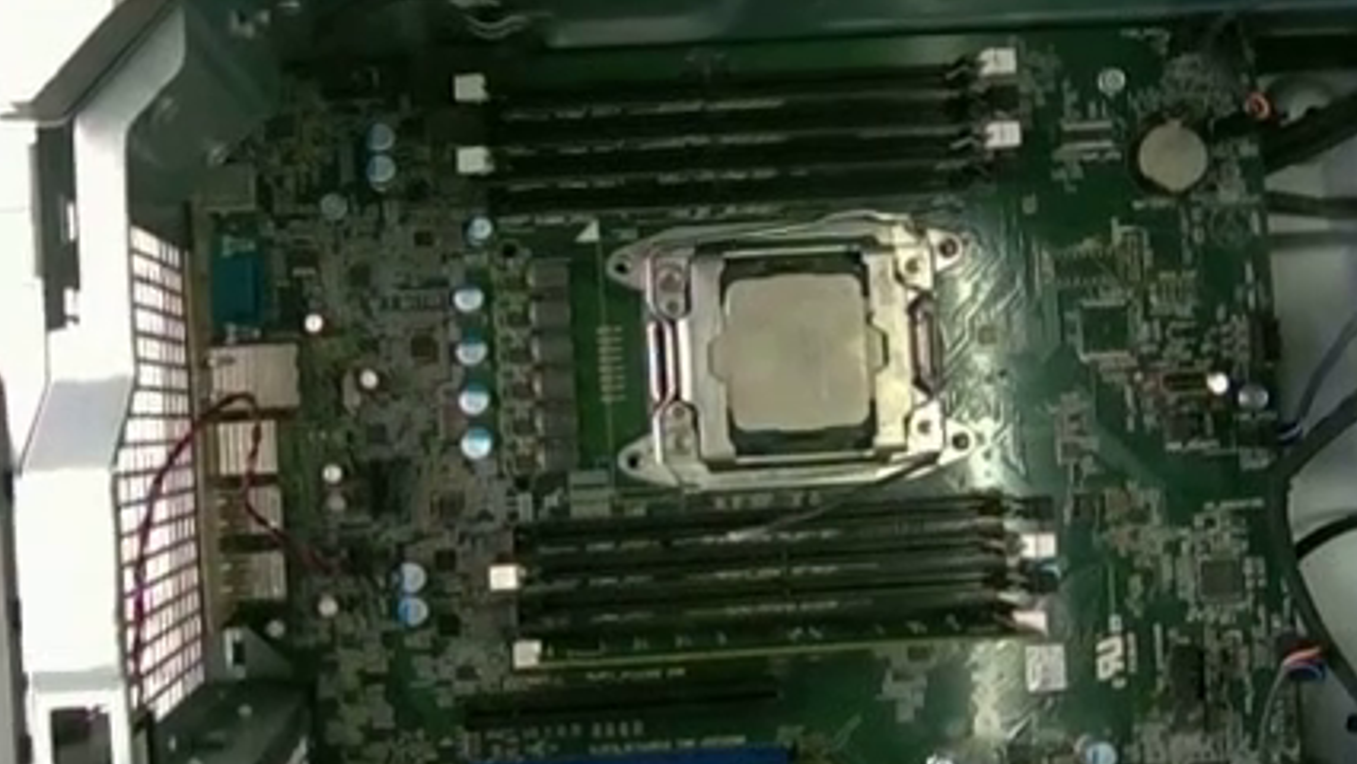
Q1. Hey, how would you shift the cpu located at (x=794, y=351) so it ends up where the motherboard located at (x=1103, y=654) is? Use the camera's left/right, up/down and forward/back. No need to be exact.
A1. right: 91 mm; down: 87 mm; forward: 8 mm

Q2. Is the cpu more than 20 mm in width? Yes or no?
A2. yes

